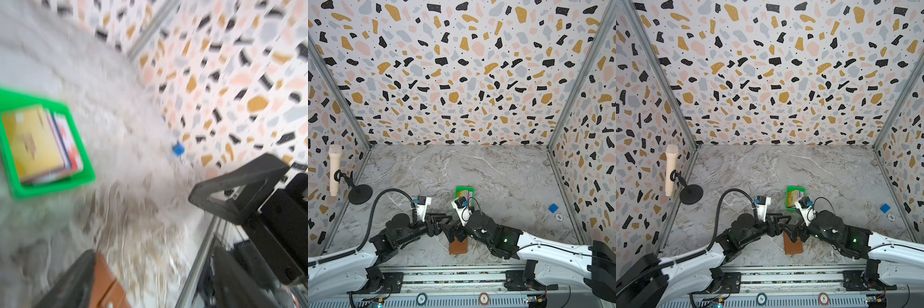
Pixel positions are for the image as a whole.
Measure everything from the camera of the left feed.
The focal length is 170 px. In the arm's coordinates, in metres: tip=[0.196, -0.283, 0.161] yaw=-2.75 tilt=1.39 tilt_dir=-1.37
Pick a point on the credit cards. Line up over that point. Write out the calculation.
Credit cards: at (35, 141)
Spot straight below the gripper: (37, 306)
Offset right in the image ≈ -0.085 m
Offset up in the image ≈ 0.141 m
Image right, in the arm's axes = (cos(yaw), sin(yaw)) = (cos(-2.75), sin(-2.75)) = (-0.924, -0.382)
Image up, in the arm's axes = (-sin(yaw), cos(yaw)) = (0.382, -0.924)
Move = offset right × image right + offset up × image up = -0.085 × (-0.924, -0.382) + 0.141 × (0.382, -0.924) = (0.132, -0.098) m
Target = tip + move = (0.196, -0.283) + (0.132, -0.098) = (0.328, -0.381) m
Distance to move = √(0.132² + (-0.098)²) = 0.164 m
Lined up already (within 0.02 m)? 0.164 ≥ 0.02, so no
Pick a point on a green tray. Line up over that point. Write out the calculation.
Green tray: at (44, 190)
Spot straight below the gripper: (37, 306)
Offset right in the image ≈ -0.048 m (measured parallel to the ground, though from here the point appears right of the landing spot)
Offset up in the image ≈ 0.093 m
Image right, in the arm's axes = (cos(yaw), sin(yaw)) = (cos(-2.75), sin(-2.75)) = (-0.924, -0.382)
Image up, in the arm's axes = (-sin(yaw), cos(yaw)) = (0.382, -0.924)
Move = offset right × image right + offset up × image up = -0.048 × (-0.924, -0.382) + 0.093 × (0.382, -0.924) = (0.080, -0.068) m
Target = tip + move = (0.196, -0.283) + (0.080, -0.068) = (0.276, -0.351) m
Distance to move = √(0.080² + (-0.068)²) = 0.105 m
Lined up already (within 0.02 m)? 0.105 ≥ 0.02, so no
